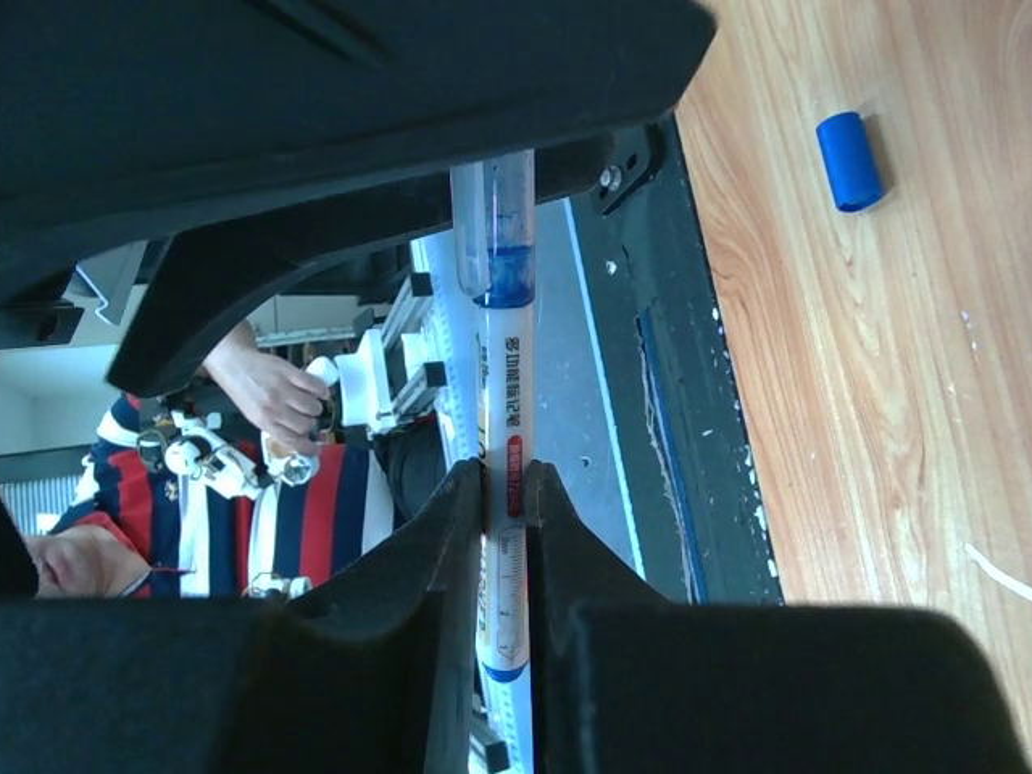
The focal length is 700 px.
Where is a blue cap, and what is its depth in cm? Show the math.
Location: (848, 165)
Edges: (835, 116), (862, 208)
Apparent span = sqrt((862 - 835)^2 + (208 - 116)^2) = 96 px
Real span ≈ 3.3 cm
Depth = focal length * real span / apparent span = 700 * 3.3 / 96 = 24.1 cm
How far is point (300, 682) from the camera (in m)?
0.035
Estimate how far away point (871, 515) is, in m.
0.257
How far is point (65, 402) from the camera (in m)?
3.863
